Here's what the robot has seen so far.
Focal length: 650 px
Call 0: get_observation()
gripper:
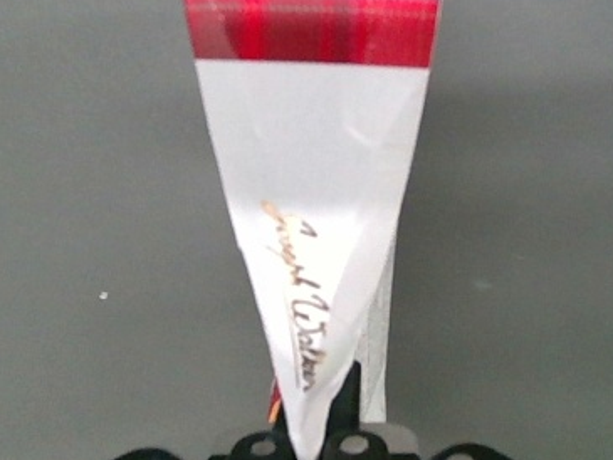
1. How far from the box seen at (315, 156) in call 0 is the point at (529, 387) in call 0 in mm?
The vector from the point at (529, 387) in call 0 to the box seen at (315, 156) in call 0 has a length of 313 millimeters.
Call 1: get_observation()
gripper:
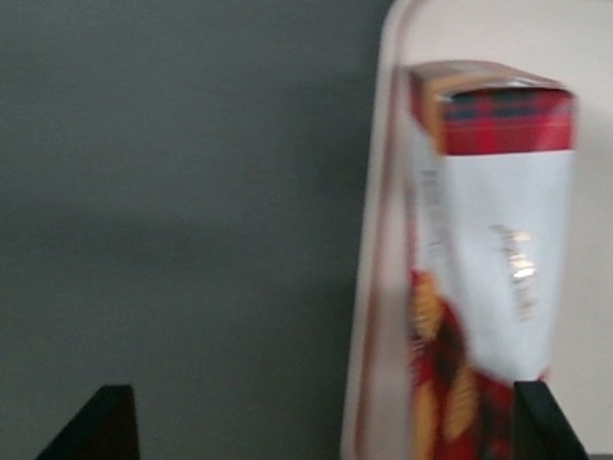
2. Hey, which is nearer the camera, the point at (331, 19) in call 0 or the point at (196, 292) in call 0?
Comparing the point at (331, 19) in call 0 with the point at (196, 292) in call 0, the nearer to the camera is the point at (331, 19) in call 0.
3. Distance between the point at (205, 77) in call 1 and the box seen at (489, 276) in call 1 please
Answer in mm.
The 3D distance between the point at (205, 77) in call 1 and the box seen at (489, 276) in call 1 comes to 164 millimeters.
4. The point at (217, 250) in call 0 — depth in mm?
Judging by eye, the point at (217, 250) in call 0 is 359 millimeters from the camera.
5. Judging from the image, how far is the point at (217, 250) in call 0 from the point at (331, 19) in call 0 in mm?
The real-world distance between the point at (217, 250) in call 0 and the point at (331, 19) in call 0 is approximately 257 millimeters.
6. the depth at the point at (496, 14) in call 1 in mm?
The point at (496, 14) in call 1 has a depth from the camera of 270 millimeters.
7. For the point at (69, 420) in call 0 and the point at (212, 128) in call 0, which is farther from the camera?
Between the point at (69, 420) in call 0 and the point at (212, 128) in call 0, the one lying at greater depth is the point at (69, 420) in call 0.
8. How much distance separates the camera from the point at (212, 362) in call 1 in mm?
The scene depth at the point at (212, 362) in call 1 is 332 millimeters.
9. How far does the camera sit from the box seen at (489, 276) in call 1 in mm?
The scene depth at the box seen at (489, 276) in call 1 is 185 millimeters.
